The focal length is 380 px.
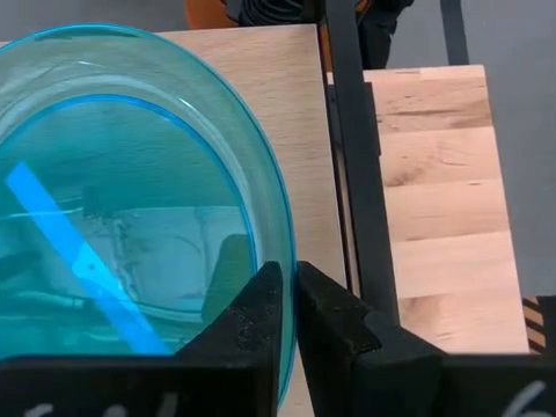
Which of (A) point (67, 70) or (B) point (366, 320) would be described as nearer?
(B) point (366, 320)

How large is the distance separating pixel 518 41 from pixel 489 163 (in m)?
1.35

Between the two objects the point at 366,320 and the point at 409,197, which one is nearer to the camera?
the point at 366,320

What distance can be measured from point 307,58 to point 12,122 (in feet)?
0.42

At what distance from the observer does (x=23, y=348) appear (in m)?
0.13

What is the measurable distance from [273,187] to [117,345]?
0.09 meters

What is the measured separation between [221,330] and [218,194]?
0.293 ft

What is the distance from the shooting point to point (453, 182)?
354mm

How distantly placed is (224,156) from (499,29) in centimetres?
161.5

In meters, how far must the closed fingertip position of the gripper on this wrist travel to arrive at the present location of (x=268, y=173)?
0.05

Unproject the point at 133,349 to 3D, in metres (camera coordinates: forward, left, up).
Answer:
(0.139, 0.055, -0.054)

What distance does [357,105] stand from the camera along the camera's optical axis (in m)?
0.14

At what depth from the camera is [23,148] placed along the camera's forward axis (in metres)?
0.14

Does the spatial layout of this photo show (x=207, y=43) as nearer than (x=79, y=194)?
No

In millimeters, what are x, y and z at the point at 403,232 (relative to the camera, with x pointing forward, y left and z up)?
(340, -111, -21)

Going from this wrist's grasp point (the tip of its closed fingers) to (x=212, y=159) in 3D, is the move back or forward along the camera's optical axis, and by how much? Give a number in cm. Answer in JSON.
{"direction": "forward", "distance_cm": 4.0}

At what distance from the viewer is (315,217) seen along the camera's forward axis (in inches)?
6.67

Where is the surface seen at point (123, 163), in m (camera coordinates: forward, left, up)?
(0.148, 0.063, 0.018)

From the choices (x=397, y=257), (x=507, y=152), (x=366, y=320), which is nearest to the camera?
(x=366, y=320)

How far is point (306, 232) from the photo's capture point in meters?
0.17

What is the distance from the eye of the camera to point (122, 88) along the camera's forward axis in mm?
146

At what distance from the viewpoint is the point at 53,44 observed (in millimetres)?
140

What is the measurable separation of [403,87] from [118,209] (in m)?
0.30

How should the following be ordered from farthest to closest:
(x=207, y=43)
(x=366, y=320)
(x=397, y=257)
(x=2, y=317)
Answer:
(x=397, y=257)
(x=207, y=43)
(x=2, y=317)
(x=366, y=320)

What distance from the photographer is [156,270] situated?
146mm

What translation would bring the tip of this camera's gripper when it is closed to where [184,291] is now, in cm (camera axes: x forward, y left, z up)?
(3.6, 4.0, -1.3)

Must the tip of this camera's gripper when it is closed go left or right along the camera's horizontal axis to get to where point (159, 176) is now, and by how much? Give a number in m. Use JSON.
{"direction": "left", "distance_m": 0.052}
